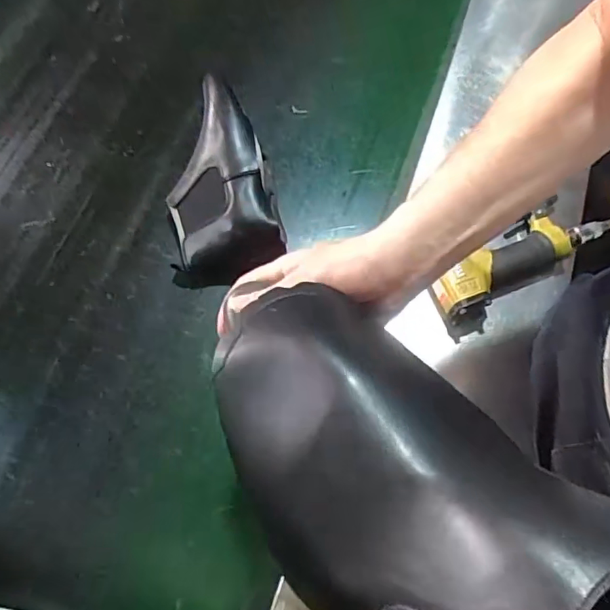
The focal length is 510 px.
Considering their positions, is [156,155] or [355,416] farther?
[156,155]

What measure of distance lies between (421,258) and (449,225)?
0.030 meters

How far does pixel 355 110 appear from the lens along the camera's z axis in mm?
802

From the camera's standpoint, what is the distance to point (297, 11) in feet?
3.370

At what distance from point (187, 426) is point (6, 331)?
27.4 cm

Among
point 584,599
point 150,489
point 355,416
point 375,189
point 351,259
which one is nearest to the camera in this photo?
point 584,599

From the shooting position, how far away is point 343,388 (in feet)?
0.919

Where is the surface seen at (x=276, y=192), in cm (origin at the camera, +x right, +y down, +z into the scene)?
(-3.9, -15.4, 70.5)

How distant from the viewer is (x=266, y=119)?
760mm

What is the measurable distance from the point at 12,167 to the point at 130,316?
0.305 m

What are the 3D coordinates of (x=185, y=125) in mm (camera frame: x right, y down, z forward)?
(-177, -265, 760)

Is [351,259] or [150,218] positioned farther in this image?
[150,218]

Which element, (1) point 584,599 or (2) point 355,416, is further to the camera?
(2) point 355,416

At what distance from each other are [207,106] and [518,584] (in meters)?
0.629

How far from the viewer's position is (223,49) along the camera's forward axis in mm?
1112

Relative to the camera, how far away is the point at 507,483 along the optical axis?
0.812 feet

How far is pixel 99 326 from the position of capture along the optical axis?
65.5 cm

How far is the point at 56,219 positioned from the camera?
715mm

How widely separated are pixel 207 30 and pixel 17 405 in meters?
0.824

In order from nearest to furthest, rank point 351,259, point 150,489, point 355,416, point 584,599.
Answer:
point 584,599 → point 355,416 → point 351,259 → point 150,489

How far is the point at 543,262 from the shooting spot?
2.034 ft

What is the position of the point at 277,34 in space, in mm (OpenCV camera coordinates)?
(-57, -566, 1075)

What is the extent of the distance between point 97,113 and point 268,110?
26.2cm
